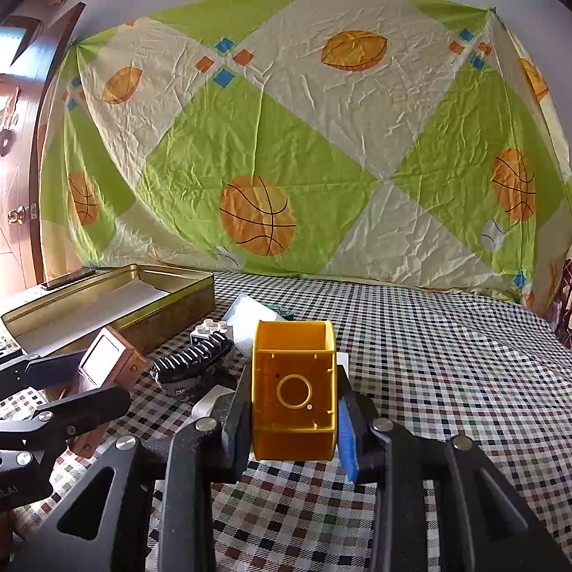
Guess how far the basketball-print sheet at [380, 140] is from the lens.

From where the picture was taken, the basketball-print sheet at [380, 140] is about 41.5 centimeters away.

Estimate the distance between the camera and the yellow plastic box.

The distance between the lens and the yellow plastic box is 9.9 centimeters.

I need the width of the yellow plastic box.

The yellow plastic box has a width of 3.1 centimeters.

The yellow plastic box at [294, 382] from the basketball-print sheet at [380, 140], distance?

The 3D distance between the yellow plastic box at [294, 382] and the basketball-print sheet at [380, 140] comes to 48.5 centimeters.

